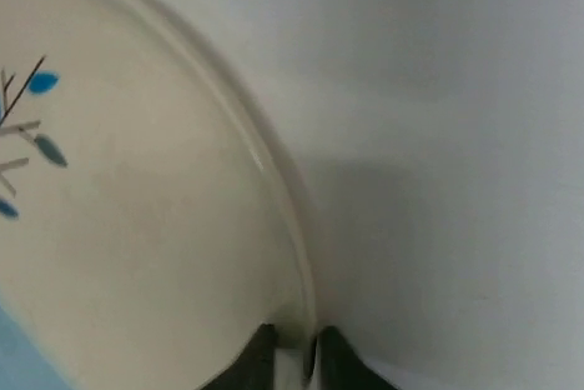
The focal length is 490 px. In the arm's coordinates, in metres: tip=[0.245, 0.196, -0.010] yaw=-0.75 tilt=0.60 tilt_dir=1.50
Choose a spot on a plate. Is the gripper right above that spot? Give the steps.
Plate: pixel (100, 233)
Where the gripper would land: (302, 330)
Offset right in the image ≈ -0.073 m
Offset up in the image ≈ 0.023 m
Image right, in the arm's axes = (cos(yaw), sin(yaw)) = (cos(-0.75), sin(-0.75)) = (0.732, -0.682)
Image up, in the arm's axes = (-sin(yaw), cos(yaw)) = (0.682, 0.732)
Move = offset right × image right + offset up × image up = -0.073 × (0.732, -0.682) + 0.023 × (0.682, 0.732) = (-0.038, 0.067) m
Goal = tip + move = (0.245, 0.196) + (-0.038, 0.067) = (0.207, 0.263) m
Length of the move = √((-0.038)² + 0.067²) = 0.077 m
Lined up (within 0.02 m)? 0.077 ≥ 0.02, so no
